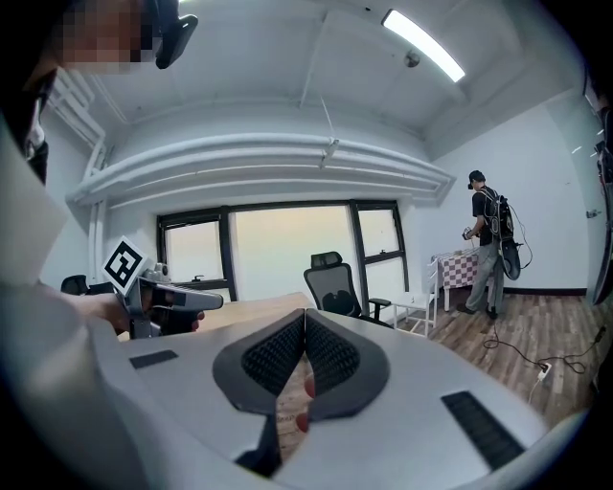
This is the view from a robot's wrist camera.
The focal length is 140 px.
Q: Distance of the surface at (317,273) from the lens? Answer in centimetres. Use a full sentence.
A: Along the camera's viewing axis, the surface at (317,273) is 139.4 centimetres out.
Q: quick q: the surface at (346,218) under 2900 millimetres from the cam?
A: yep
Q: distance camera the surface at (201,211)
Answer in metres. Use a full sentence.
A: The depth of the surface at (201,211) is 1.412 metres.
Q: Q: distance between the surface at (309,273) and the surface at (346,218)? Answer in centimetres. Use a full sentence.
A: The distance separating the surface at (309,273) and the surface at (346,218) is roughly 98.5 centimetres.
